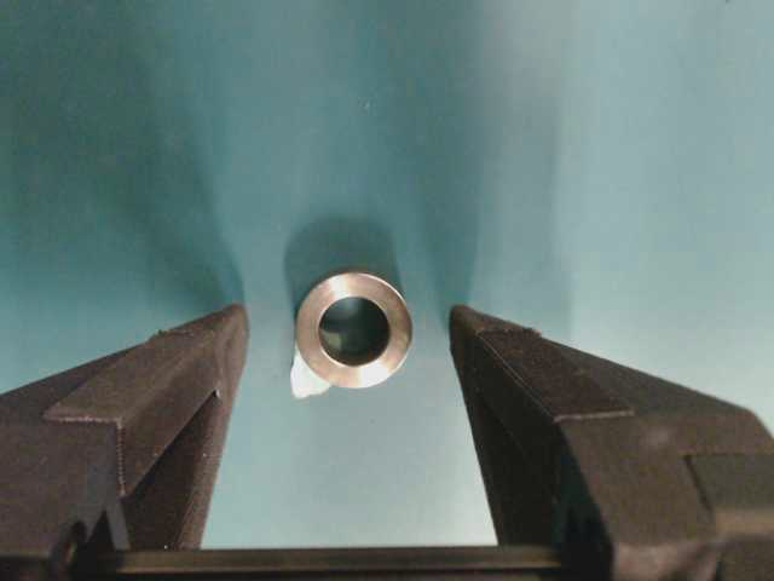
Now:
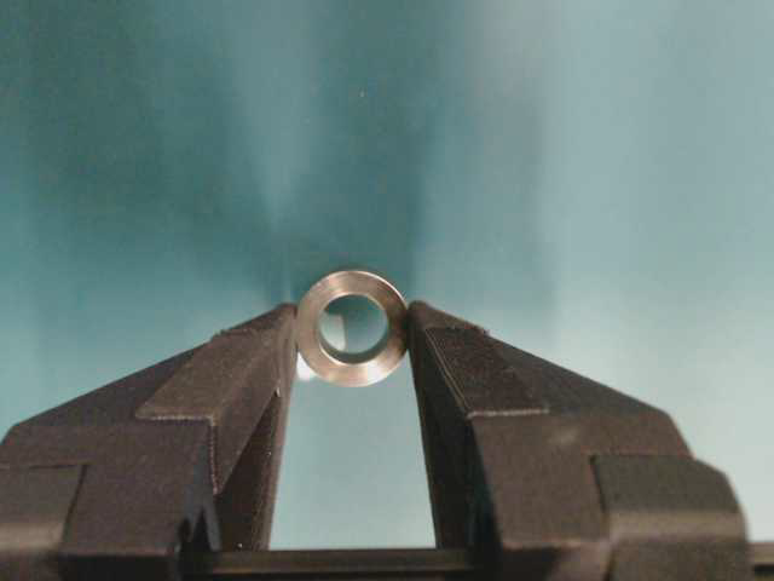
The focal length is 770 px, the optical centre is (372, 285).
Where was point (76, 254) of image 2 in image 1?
[68, 258]
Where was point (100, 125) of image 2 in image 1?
[94, 123]
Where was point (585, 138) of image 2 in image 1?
[600, 144]
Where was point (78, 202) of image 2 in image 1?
[70, 204]
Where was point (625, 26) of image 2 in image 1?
[645, 28]
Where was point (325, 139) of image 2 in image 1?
[330, 142]
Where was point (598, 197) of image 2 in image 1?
[611, 206]
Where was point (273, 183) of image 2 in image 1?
[275, 187]
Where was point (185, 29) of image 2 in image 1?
[184, 24]
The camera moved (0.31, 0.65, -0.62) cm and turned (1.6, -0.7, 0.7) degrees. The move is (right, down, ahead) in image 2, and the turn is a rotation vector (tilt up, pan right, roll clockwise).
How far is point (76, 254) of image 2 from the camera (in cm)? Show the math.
Same point in image 1: (68, 258)
Lens distortion: small
Without the rotation = (68, 258) rotated by (-1.6, 0.7, -0.7) degrees = (79, 283)
Parallax in y = 283 - 254 = 29 px
Pixels from centre = 283 - 285 = -2 px
Depth = (focal length · move down - pixels from centre · move ahead) / parallax = (770 · 0.65 - (-2) · (-0.62)) / 29 = (500.5 - 1.24) / 29 = 499.26 / 29 = 17.2 cm
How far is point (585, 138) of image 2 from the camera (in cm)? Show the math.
Same point in image 1: (600, 144)
Lens distortion: small
Without the rotation = (600, 144) rotated by (-1.6, 0.7, -0.7) degrees = (608, 163)
Parallax in y = 163 - 138 = 25 px
Pixels from centre = 163 - 285 = -122 px
Depth = (focal length · move down - pixels from centre · move ahead) / parallax = (770 · 0.65 - (-122) · (-0.62)) / 25 = (500.5 - 75.64) / 25 = 424.86 / 25 = 17.0 cm
